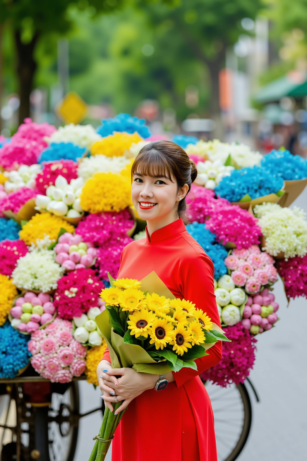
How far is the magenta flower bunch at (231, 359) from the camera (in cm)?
554.3
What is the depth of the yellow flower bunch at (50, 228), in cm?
602.3
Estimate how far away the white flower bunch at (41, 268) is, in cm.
564.5
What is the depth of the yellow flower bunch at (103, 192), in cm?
602.0
